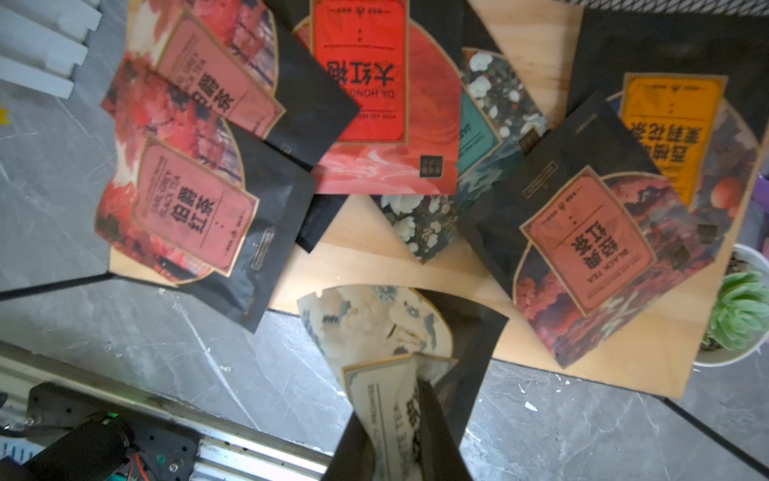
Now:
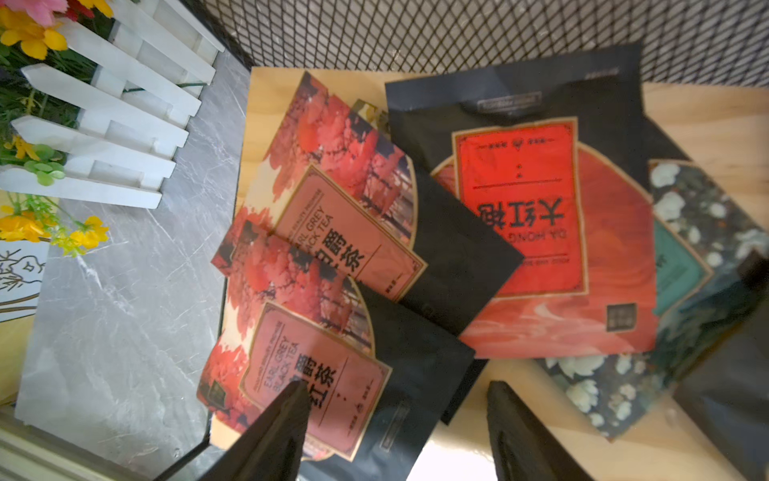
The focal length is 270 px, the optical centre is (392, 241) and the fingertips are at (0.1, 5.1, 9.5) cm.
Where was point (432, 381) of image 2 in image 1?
[290, 210]
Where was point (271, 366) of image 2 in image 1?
[156, 195]
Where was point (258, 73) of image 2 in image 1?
out of view
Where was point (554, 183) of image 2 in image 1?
[387, 50]
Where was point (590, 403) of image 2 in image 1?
[410, 234]
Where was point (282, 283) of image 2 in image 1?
[162, 121]
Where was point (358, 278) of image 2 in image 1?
[229, 119]
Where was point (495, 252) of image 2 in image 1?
[338, 103]
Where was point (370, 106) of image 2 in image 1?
out of view
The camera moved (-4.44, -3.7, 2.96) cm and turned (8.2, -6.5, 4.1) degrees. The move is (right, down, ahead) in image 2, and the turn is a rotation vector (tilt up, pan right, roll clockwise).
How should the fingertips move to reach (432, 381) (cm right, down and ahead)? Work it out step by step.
Same point in image 1: (290, 210)
Lens distortion: small, but non-square pixels can throw off triangulation
Depth ≈ 9.1 cm
Right of the camera ≈ 1.3 cm
Down from the camera ≈ 4.4 cm
From the fingertips = (right, down, depth) - fingertips = (1.3, 4.4, 9.1) - (0.1, 5.1, 9.5) = (1.2, -0.7, -0.4) cm
Would the fingertips close on that exact spot? yes
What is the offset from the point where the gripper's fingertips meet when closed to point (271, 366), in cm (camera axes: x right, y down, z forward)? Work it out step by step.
Same point in image 1: (156, 195)
Lens distortion: small, but non-square pixels can throw off triangulation
Depth ≈ 10.0 cm
Right of the camera ≈ -4.5 cm
Down from the camera ≈ 4.3 cm
From the fingertips = (right, down, depth) - fingertips = (-4.5, 4.3, 10.0) - (0.1, 5.1, 9.5) = (-4.6, -0.8, 0.5) cm
Would the fingertips close on that exact spot? maybe
